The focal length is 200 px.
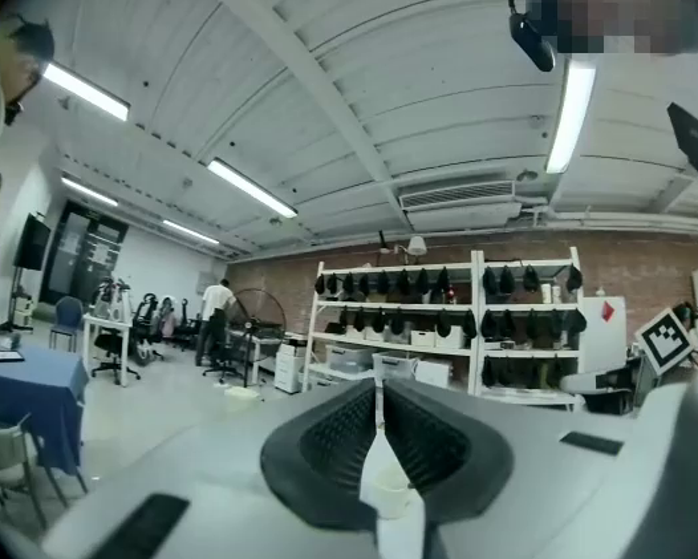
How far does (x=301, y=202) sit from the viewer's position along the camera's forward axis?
10.195 feet

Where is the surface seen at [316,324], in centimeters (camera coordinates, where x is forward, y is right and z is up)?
(358.0, -59.3, -81.2)

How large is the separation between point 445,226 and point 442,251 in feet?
1.216

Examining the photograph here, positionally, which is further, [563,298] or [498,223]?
[498,223]

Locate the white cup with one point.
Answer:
(390, 495)

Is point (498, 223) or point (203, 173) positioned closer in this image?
point (498, 223)

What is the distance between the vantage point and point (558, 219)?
5.354 feet

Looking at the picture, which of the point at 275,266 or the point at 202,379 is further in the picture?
the point at 275,266

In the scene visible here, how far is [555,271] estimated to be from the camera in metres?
1.499

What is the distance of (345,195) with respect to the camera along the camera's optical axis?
2.809 metres

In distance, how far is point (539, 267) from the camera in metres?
1.472

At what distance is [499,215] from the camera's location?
1997mm

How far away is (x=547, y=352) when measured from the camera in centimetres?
122.2

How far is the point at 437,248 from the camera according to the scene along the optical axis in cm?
274.6

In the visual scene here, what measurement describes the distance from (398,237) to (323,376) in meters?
2.378

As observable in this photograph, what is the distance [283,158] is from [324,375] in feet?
9.312

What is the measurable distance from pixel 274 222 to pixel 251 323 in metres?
1.626

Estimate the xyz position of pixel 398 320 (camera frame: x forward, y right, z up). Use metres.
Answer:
(2.031, 0.517, -0.436)
